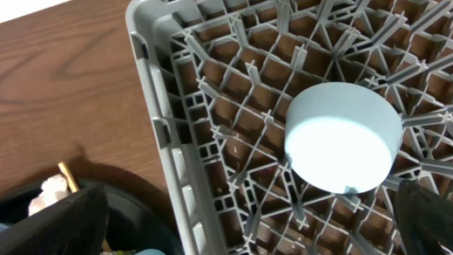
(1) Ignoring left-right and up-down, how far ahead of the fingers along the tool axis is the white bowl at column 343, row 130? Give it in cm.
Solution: 14.3 cm
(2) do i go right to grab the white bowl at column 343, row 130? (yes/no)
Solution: yes
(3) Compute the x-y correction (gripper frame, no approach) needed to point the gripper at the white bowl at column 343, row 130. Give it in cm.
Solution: 8.0 cm to the right, then 5.4 cm down
